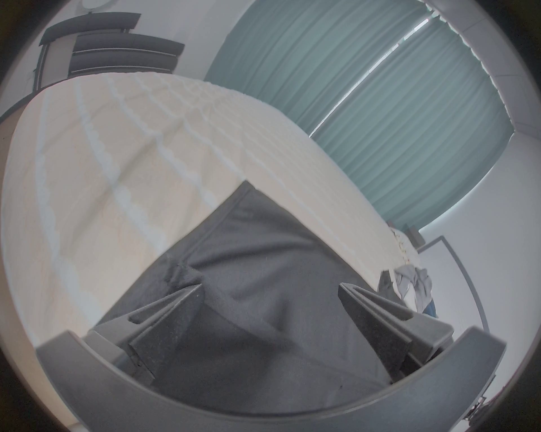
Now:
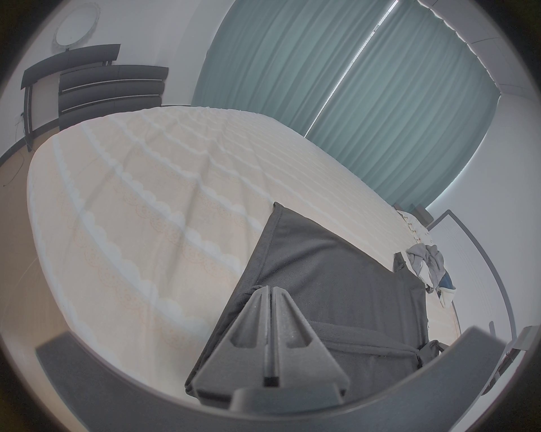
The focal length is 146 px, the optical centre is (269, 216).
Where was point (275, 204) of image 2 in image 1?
[245, 183]
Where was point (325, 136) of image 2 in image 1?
[330, 139]
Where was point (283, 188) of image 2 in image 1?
[264, 170]
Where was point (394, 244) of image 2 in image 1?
[383, 261]
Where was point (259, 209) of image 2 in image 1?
[222, 183]
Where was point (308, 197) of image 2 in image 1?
[293, 187]
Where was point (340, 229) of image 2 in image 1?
[324, 229]
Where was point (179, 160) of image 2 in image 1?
[149, 119]
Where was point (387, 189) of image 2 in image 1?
[385, 205]
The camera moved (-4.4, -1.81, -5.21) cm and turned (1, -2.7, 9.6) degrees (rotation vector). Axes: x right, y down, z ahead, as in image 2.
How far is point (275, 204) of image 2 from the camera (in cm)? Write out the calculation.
Same point in image 1: (245, 183)
Lens distortion: small
Without the rotation = (245, 183) rotated by (-1, 2.7, -9.6) degrees = (247, 190)
Disparity in x = 247 - 275 = -28 px
Pixels from centre = 247 - 269 = -22 px
Depth = (focal length × move right - pixels from centre × move ahead) / disparity = (146 × (-4.4) - (-22) × (-5.21)) / (-28) = (-642.4 - 114.62) / (-28) = -757.02 / (-28) = 27.0 cm
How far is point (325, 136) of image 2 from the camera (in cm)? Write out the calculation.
Same point in image 1: (330, 139)
Lens distortion: too large to triangulate
Estimated depth ≈ 135.0 cm
